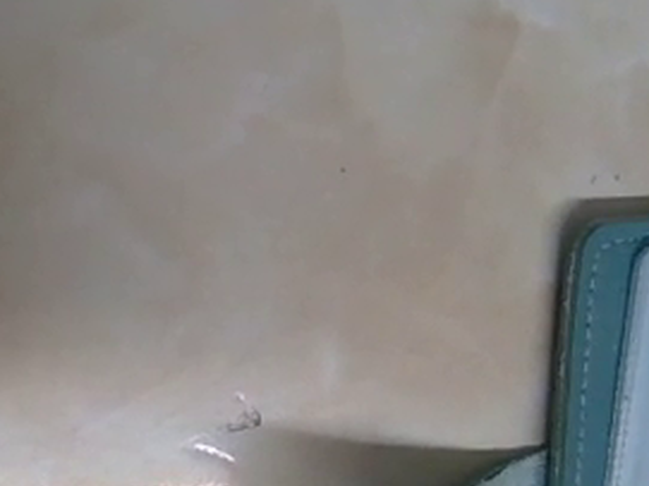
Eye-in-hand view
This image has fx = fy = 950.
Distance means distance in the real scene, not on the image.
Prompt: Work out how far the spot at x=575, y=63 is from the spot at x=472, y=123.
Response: 2.1 cm

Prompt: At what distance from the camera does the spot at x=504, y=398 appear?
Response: 17.2 cm

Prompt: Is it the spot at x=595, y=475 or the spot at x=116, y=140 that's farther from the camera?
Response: the spot at x=595, y=475

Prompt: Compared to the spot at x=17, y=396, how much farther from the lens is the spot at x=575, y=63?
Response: 3.4 cm

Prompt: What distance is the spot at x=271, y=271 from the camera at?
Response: 14.8 cm

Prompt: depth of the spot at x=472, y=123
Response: 15.9 cm

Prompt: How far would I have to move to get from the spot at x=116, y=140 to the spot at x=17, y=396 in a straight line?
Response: 4.0 cm

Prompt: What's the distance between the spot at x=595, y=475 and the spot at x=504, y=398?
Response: 2.2 cm

